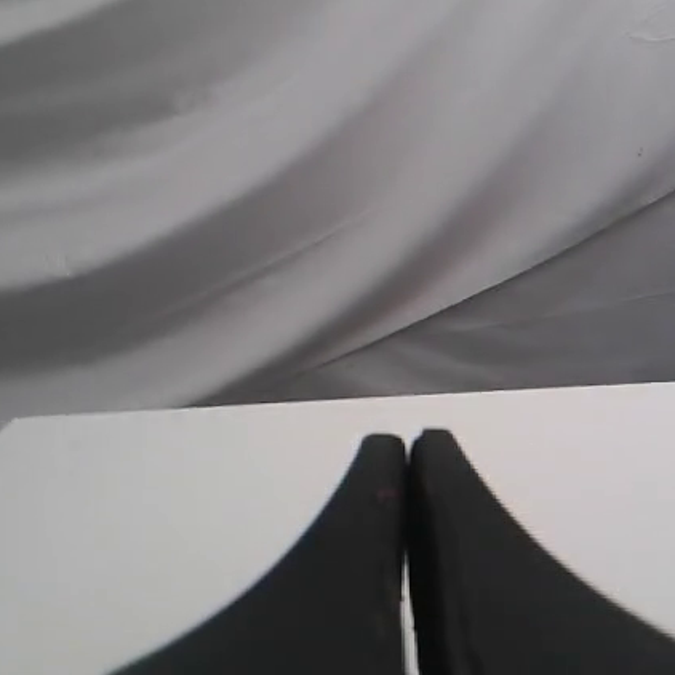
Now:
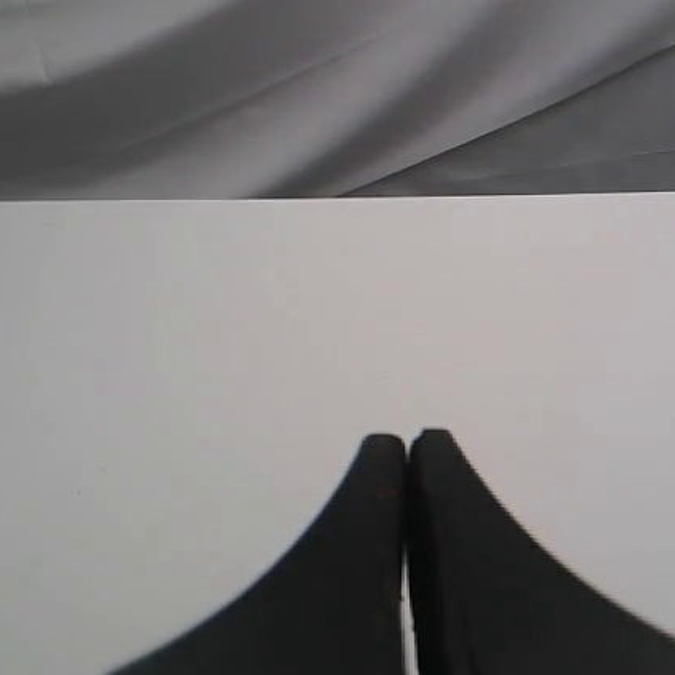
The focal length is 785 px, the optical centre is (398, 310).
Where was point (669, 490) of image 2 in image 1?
out of view
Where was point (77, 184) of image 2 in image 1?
[99, 363]
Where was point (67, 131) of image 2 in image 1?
[89, 316]
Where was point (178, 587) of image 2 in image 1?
out of view
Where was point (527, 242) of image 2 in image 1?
[534, 449]
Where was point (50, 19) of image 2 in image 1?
[72, 219]
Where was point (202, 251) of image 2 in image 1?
[229, 472]
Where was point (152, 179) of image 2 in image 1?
[170, 353]
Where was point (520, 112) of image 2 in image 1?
[515, 269]
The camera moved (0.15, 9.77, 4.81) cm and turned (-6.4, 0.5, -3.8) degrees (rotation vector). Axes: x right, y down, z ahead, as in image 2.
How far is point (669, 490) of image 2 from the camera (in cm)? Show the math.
Same point in image 1: out of view, so can't triangulate
Depth ≈ 36.5 cm
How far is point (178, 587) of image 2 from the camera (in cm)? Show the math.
Same point in image 1: out of view, so can't triangulate
Depth ≈ 34.1 cm
